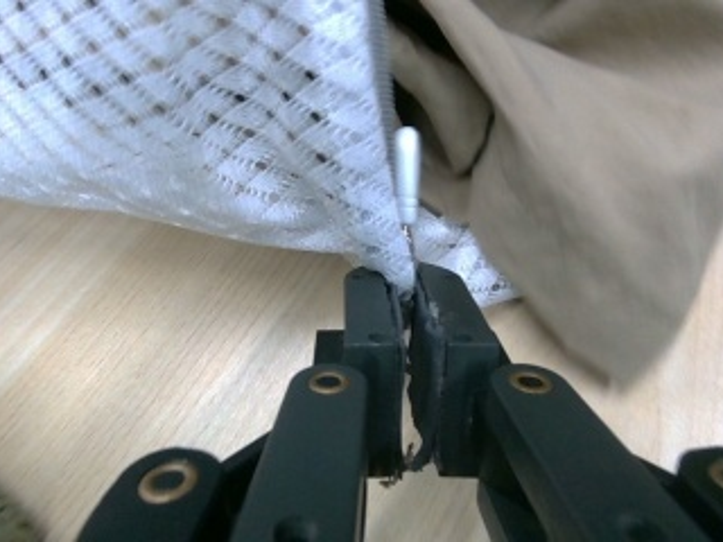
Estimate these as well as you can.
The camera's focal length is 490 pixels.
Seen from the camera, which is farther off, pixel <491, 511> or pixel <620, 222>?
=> pixel <620, 222>
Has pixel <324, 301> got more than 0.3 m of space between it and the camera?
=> no
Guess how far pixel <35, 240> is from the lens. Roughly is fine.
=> roughly 0.14 m
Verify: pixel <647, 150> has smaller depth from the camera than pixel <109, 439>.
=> no
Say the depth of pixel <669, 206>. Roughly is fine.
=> roughly 0.13 m
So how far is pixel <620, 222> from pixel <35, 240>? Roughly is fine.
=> roughly 0.16 m
